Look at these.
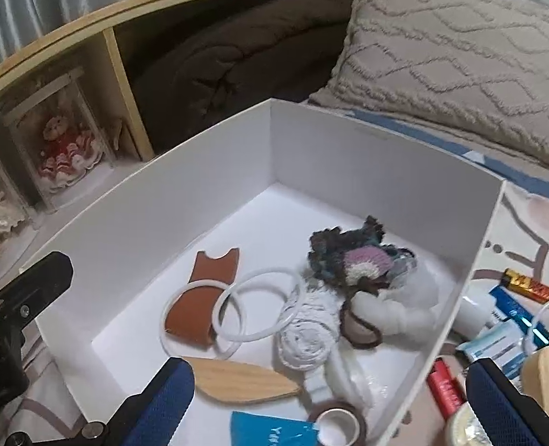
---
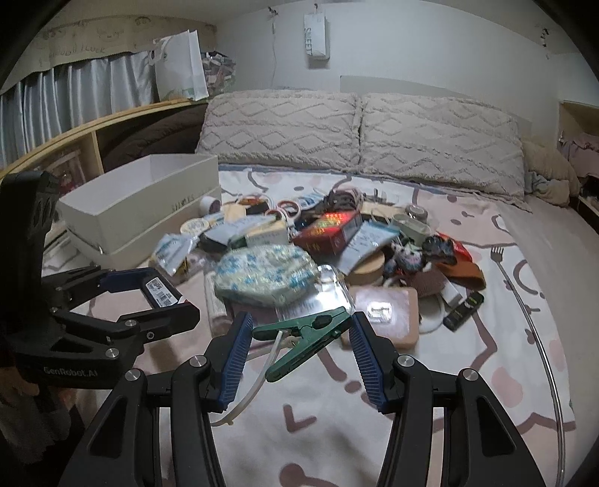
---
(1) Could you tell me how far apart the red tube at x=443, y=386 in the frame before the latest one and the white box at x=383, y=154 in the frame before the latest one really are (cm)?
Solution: around 21.3 cm
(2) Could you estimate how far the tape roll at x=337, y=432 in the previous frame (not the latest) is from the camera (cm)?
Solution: around 18.0 cm
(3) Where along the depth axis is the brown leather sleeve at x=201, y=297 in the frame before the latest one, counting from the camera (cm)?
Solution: around 28.1 cm
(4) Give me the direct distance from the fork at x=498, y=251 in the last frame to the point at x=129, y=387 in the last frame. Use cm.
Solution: around 46.1 cm
